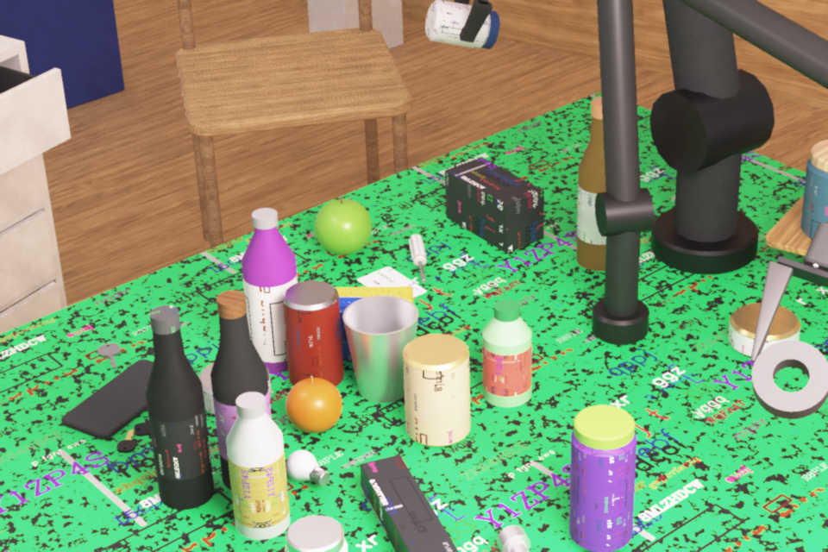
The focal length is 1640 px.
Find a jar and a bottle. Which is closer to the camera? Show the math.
Jar: at (453, 22), depth ~ 250.6 cm
Bottle: at (257, 471), depth ~ 168.0 cm
Compare the depths: 168.0 < 250.6
Answer: bottle
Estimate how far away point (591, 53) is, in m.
4.524
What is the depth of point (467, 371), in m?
1.826
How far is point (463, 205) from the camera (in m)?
2.282
